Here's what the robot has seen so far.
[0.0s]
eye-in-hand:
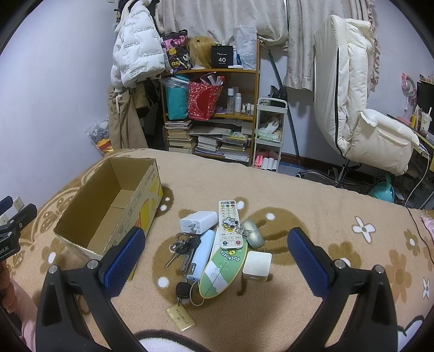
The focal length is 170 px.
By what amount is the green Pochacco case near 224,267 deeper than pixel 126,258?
Around 185 mm
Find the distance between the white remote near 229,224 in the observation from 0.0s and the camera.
Around 320 mm
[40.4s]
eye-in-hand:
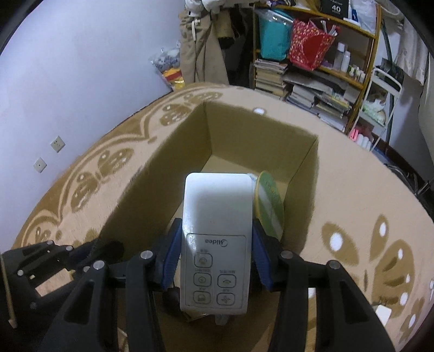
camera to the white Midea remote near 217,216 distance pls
Around 112 mm
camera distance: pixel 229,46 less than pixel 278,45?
No
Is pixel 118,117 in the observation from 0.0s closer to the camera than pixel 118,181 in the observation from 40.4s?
No
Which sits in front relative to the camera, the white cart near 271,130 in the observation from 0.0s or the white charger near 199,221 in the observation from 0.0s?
The white charger
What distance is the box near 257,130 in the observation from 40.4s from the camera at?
Around 189 mm
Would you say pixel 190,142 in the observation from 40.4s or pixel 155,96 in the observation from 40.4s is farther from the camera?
Pixel 155,96 in the observation from 40.4s
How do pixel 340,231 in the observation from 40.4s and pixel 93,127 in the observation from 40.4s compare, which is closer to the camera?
Pixel 340,231 in the observation from 40.4s
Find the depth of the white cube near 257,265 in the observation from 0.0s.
Around 257 mm
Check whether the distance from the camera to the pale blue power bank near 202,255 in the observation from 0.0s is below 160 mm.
No
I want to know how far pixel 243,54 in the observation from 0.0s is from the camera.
Around 824 mm
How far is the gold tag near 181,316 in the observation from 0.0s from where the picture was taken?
Around 198 mm
